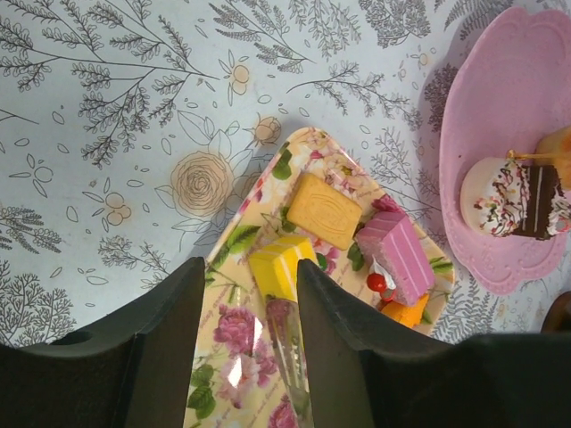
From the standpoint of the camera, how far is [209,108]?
22.5cm

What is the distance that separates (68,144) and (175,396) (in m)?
0.149

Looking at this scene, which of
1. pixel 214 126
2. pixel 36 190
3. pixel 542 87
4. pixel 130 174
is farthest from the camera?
pixel 542 87

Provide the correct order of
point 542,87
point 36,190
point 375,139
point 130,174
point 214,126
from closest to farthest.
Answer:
point 36,190, point 130,174, point 214,126, point 375,139, point 542,87

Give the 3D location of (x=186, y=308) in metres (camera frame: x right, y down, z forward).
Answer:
(-0.029, 0.028, 0.110)

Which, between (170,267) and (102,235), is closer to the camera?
(102,235)

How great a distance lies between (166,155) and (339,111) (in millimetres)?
129

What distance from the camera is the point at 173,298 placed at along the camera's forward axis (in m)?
0.098

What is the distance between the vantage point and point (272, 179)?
25.0 centimetres

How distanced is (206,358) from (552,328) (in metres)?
0.432

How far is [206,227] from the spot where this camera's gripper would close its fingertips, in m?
0.093

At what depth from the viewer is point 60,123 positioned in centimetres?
18.5

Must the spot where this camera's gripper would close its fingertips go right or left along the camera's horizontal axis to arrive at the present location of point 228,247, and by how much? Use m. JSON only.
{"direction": "left", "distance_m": 0.022}

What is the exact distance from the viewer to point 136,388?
65mm

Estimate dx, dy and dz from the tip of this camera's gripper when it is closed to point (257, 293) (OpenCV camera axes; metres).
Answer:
(-0.006, 0.032, 0.104)

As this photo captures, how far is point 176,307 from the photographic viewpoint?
0.095 m

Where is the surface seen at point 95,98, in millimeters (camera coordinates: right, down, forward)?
(-99, -60, 192)

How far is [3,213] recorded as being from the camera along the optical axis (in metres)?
0.176

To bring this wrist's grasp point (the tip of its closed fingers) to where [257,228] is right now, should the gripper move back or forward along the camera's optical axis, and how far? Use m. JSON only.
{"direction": "forward", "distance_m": 0.100}

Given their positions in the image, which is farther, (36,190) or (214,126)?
(214,126)

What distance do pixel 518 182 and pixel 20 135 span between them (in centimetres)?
36.6

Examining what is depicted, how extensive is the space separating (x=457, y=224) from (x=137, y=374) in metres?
0.333

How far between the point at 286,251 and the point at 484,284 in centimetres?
22.4

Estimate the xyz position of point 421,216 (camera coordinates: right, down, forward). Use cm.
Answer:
(11.5, 0.2, 33.5)

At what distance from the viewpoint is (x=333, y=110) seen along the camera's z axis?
0.896 ft

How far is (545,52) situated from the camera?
0.393m
